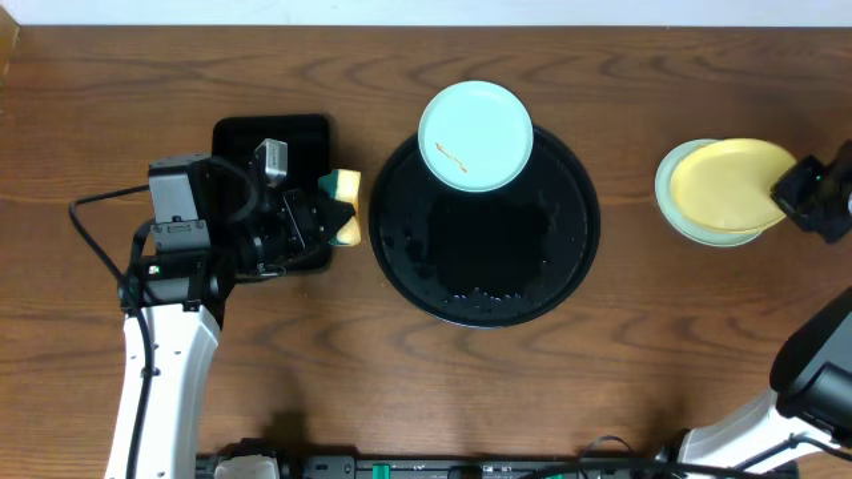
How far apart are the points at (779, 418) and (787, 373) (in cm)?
4.8
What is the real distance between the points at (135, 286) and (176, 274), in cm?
3.4
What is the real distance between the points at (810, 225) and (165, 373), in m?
0.76
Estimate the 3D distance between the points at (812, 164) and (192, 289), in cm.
74.4
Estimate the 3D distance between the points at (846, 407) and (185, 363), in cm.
51.6
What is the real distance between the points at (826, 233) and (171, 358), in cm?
76.0
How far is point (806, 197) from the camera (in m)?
0.74
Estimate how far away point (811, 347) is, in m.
0.49
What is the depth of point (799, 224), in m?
0.79
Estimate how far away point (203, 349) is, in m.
0.50
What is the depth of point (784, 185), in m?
0.77
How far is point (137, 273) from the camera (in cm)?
51.4
